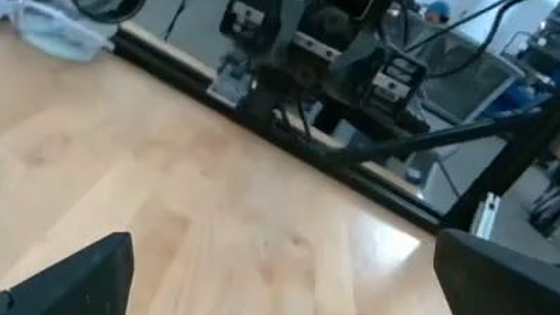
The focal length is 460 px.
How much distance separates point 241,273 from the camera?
1.345 ft

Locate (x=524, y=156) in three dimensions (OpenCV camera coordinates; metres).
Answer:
(0.341, -0.001, 0.669)

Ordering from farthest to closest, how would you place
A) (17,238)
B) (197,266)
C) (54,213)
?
(197,266)
(54,213)
(17,238)

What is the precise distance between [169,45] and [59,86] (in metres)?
0.312

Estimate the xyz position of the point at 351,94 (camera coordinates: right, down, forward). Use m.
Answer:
(0.060, -0.054, 0.402)

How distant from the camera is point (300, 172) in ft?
2.183

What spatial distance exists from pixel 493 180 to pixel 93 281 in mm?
704

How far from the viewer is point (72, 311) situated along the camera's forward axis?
74 millimetres

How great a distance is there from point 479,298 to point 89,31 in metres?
0.559

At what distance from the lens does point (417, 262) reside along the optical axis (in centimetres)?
62.8

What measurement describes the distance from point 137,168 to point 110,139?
47mm

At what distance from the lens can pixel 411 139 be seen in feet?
2.265

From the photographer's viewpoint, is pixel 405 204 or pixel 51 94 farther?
pixel 405 204

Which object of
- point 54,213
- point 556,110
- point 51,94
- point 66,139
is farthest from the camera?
point 556,110

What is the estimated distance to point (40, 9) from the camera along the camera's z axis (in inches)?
19.66

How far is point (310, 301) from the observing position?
0.431 metres

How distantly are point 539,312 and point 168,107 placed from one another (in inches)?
22.71

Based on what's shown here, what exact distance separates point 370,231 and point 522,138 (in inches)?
9.96

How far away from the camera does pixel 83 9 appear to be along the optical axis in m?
0.509

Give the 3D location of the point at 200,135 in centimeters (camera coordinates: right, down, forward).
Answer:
(-10.5, -2.8, 59.0)

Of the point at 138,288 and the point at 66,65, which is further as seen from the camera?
the point at 66,65

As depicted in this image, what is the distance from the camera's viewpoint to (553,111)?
2.110ft

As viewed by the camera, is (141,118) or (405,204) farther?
(405,204)
